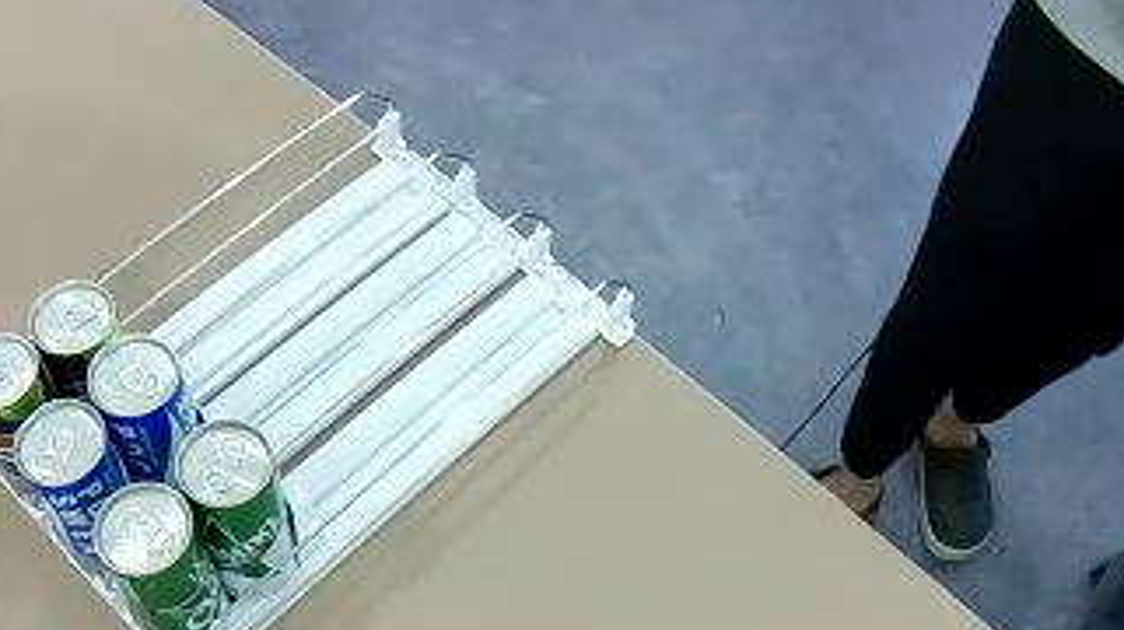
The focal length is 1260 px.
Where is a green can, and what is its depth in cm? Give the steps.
Pixel: (141, 533)
Endpoints: (122, 588), (201, 549)
Size in pixels = sqrt((201 - 122)^2 + (588 - 549)^2) = 88 px
Real size: about 4.5 cm
Distance = focal length * real size / size in pixels = 1260 * 4.5 / 88 = 64.4 cm
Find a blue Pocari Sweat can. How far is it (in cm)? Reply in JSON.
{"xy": [64, 456], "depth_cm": 63.2}
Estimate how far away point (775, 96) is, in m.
2.130
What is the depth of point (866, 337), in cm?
193.3
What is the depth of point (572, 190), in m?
2.005
